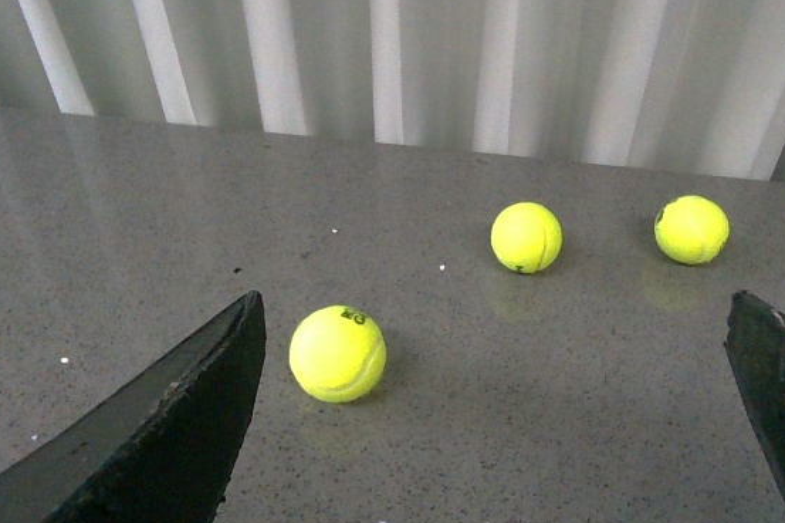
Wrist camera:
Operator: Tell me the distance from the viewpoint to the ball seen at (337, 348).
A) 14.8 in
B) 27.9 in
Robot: A) 14.8 in
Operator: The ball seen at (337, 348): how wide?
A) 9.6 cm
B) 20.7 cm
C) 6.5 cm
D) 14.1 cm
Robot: C) 6.5 cm
